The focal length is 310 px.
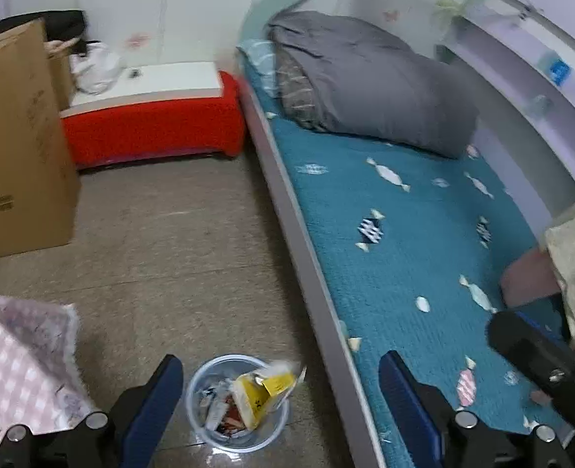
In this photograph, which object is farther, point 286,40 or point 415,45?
point 415,45

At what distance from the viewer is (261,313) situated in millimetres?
1071

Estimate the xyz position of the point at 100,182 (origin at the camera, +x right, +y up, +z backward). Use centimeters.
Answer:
(-86.3, 27.0, -123.2)

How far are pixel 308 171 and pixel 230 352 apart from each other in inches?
25.01

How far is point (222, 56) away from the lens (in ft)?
4.365

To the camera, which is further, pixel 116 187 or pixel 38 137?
pixel 116 187

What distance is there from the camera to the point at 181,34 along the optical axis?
1157 millimetres

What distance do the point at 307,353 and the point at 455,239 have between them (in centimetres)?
65.2

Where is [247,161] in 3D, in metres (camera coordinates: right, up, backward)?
(-0.198, 0.368, -1.507)

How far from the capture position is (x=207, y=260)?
1.143m

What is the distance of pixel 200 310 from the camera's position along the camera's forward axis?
40.11 inches

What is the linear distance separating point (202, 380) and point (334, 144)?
2.790ft

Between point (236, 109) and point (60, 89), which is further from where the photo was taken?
point (236, 109)

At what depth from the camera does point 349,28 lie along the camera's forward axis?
1152 millimetres

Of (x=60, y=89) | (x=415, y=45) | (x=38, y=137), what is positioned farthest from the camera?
(x=415, y=45)

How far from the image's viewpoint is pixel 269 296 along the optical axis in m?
1.117

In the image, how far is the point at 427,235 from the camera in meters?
0.896

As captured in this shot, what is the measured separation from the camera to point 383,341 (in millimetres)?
644

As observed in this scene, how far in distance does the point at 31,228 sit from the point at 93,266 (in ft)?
1.025

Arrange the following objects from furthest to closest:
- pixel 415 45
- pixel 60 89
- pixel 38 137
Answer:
pixel 415 45 > pixel 60 89 > pixel 38 137

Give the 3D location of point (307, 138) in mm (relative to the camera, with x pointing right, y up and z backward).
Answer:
(67, 325, -1011)

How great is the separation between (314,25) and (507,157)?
45.02 inches

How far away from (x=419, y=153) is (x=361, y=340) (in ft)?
2.899
